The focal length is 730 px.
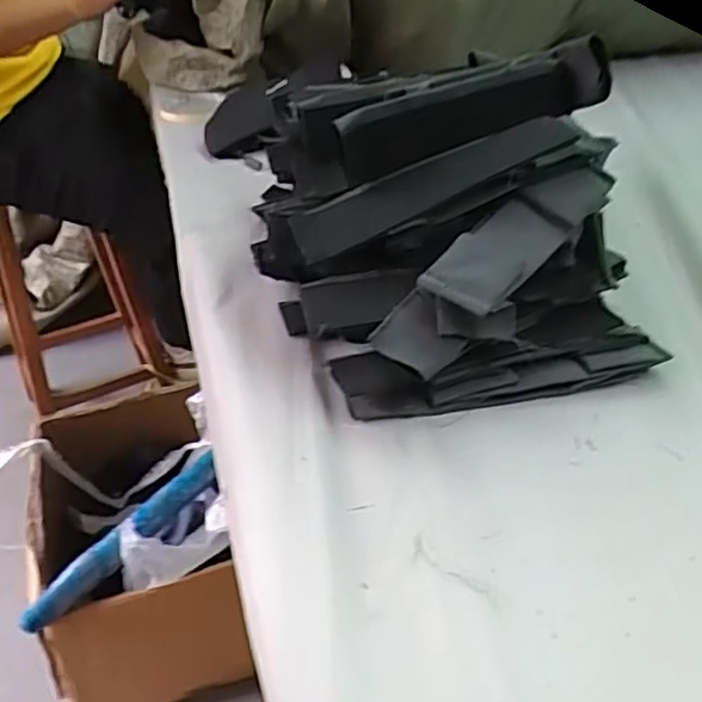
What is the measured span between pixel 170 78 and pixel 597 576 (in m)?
0.89

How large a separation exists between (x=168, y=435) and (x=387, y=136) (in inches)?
33.20

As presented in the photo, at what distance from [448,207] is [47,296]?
158.7cm

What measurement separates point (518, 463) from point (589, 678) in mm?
124

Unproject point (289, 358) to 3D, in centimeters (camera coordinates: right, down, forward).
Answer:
(-4.1, 0.5, 48.5)

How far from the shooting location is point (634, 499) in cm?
38.1

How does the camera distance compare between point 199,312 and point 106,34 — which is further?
point 106,34

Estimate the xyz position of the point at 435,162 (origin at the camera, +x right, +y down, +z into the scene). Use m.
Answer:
(0.056, -0.125, 0.484)

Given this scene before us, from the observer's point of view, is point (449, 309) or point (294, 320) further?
point (294, 320)

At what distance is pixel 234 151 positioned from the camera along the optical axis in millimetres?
802

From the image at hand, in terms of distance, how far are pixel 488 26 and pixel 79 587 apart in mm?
843

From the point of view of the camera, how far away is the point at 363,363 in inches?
18.20

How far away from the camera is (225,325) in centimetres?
52.3

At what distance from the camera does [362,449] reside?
1.372 feet

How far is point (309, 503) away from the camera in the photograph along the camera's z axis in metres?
0.38

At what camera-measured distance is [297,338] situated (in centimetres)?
49.8

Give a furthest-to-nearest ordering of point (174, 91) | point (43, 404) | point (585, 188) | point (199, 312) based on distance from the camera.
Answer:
point (43, 404)
point (174, 91)
point (199, 312)
point (585, 188)

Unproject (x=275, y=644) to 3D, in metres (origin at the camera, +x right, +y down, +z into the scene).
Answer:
(-0.034, 0.130, 0.323)

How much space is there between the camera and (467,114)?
49.4 cm

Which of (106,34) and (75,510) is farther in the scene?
(106,34)

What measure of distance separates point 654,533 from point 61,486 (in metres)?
1.01

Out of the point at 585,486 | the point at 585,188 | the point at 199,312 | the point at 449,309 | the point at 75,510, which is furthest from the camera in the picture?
the point at 75,510

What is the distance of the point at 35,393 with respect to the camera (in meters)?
1.54
